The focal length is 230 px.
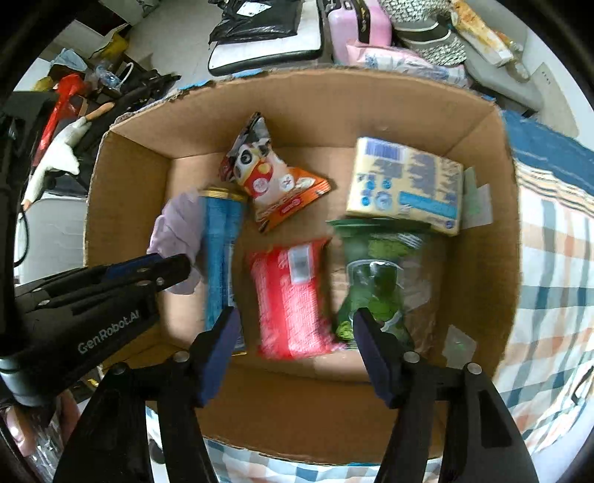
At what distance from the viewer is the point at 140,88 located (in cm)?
92.7

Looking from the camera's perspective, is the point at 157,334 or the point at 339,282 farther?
the point at 157,334

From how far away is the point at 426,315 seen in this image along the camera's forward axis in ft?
0.614

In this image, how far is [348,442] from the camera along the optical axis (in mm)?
119

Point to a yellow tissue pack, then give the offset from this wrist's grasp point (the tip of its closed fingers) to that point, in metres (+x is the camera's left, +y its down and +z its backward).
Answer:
(404, 185), offset (-0.077, -0.084, -0.019)

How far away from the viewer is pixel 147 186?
0.221m

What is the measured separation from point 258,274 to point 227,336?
10.5 cm

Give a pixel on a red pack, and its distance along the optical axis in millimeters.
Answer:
(290, 297), 190 millimeters

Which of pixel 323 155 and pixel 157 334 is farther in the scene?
pixel 157 334

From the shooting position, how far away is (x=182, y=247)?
0.198m

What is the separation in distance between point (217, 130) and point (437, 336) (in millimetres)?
278

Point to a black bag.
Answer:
[256, 22]

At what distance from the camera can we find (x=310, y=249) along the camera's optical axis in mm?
191

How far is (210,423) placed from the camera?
0.429 feet

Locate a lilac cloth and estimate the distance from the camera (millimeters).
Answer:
(178, 226), 197 millimeters

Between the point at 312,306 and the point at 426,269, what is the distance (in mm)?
111

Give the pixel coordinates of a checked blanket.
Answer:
[549,297]

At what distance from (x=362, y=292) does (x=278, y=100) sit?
0.150 metres

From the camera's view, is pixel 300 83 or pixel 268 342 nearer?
pixel 300 83

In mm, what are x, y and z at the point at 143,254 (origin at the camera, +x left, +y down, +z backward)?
(179, 4, -226)

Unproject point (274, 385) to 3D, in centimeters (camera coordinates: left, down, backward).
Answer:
(2.0, 12.9, -19.3)

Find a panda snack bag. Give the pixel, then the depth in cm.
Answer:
(274, 182), 16.8 cm

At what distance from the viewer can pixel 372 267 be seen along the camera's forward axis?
15.4cm
